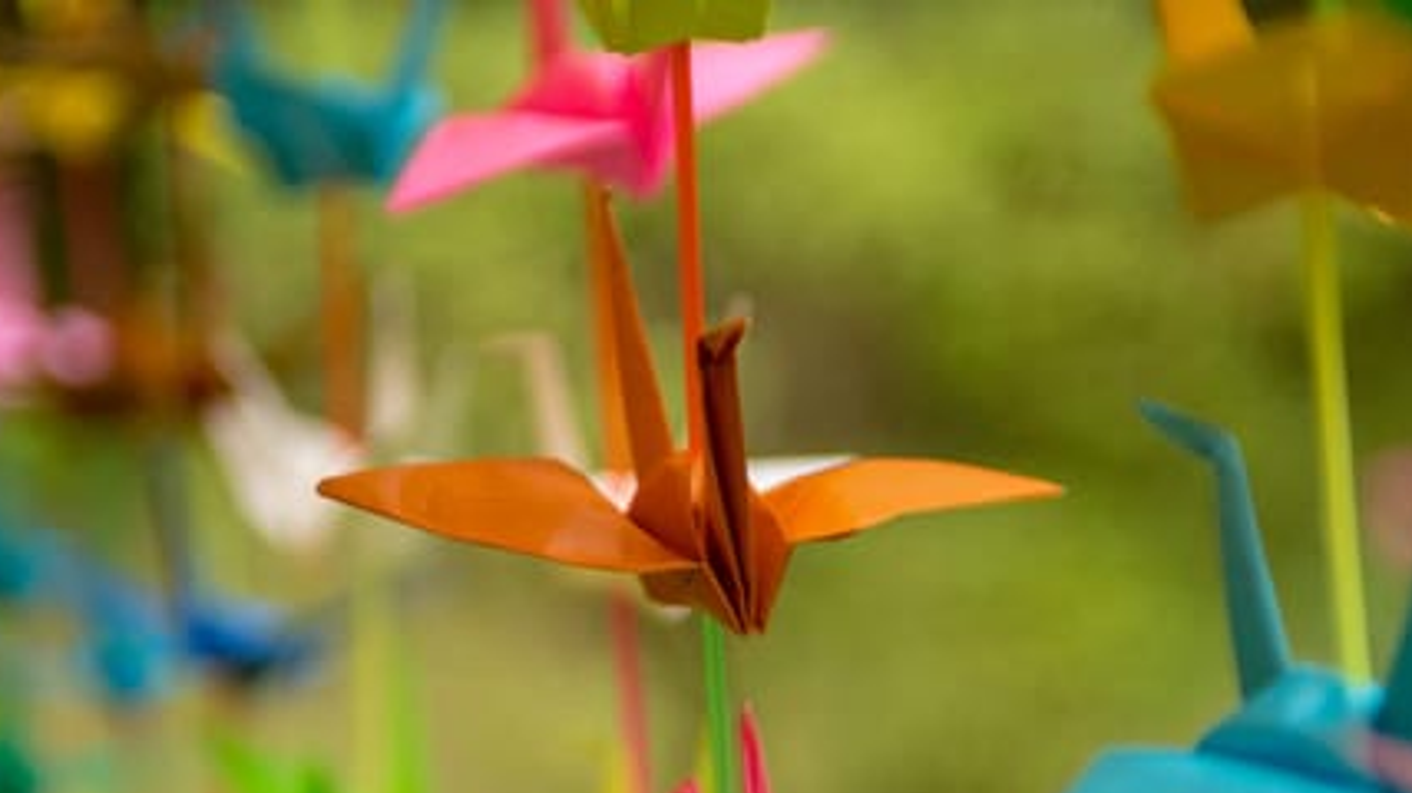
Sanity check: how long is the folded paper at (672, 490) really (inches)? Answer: It measures roughly 5.3 in.
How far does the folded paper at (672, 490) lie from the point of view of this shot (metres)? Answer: About 0.659 m from the camera.
